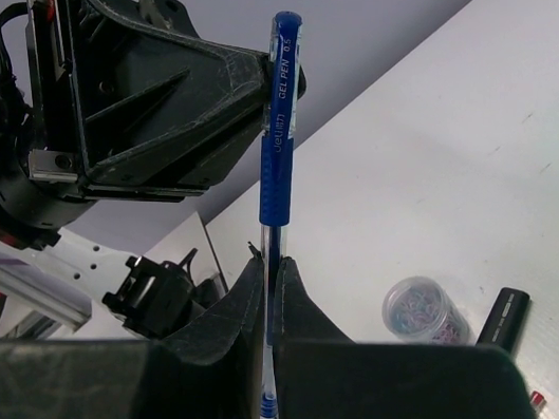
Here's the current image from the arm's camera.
**what depth is point (21, 59) at**
Somewhere near 583 millimetres.

**Checking: how far is point (530, 113) from my camera right now?**
Around 479 millimetres.

**which of point (173, 192) and point (375, 252) does the camera see from farther away**
Point (375, 252) sits farther back.

**How far is point (161, 200) from me, looking through this camera?**
It's 194 millimetres away.

**How far is point (399, 163) from where the picture was taken?**
Maybe 556 millimetres.

**How much distance separates the camera from point (150, 235)?**
The depth is 782 millimetres.

**Determine the distance from point (150, 235) to point (161, 200).**
That's roughly 619 millimetres.

